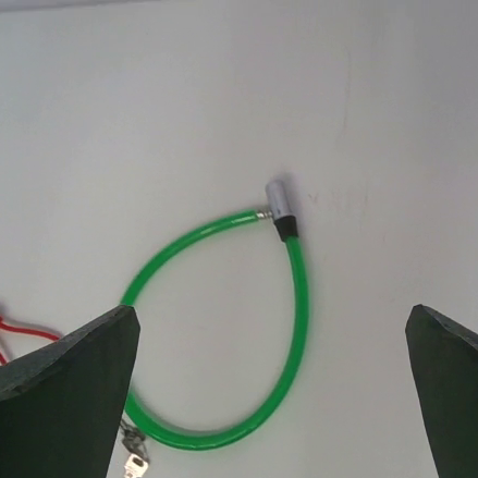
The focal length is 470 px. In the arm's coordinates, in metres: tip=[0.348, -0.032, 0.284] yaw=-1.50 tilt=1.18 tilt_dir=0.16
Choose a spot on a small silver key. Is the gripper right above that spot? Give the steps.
Small silver key: at (134, 467)
Where the gripper would land: (340, 365)
Gap right in the image ≈ -0.186 m
Gap up in the image ≈ -0.089 m
Image right, in the arm's axes = (cos(yaw), sin(yaw)) = (cos(-1.50), sin(-1.50)) = (0.071, -0.997)
Image up, in the arm's axes = (-sin(yaw), cos(yaw)) = (0.997, 0.071)
Move = gap right · image right + gap up · image up = -0.186 · (0.071, -0.997) + (-0.089) · (0.997, 0.071) = (-0.102, 0.179) m
New position = tip + move = (0.348, -0.032) + (-0.102, 0.179) = (0.246, 0.147) m
Length of the move = √((-0.102)² + 0.179²) = 0.206 m
Lined up (within 0.02 m)? 0.206 ≥ 0.02, so no
